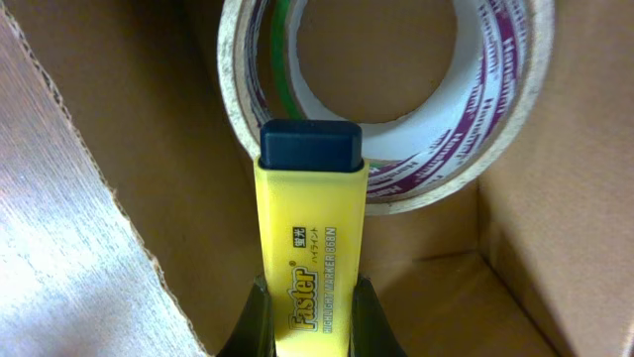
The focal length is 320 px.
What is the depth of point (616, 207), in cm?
9.6
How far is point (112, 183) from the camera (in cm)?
8.3
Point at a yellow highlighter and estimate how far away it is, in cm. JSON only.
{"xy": [311, 168], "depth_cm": 6.7}
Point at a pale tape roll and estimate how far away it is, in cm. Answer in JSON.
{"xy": [493, 78], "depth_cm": 10.1}
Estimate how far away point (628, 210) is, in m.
0.092
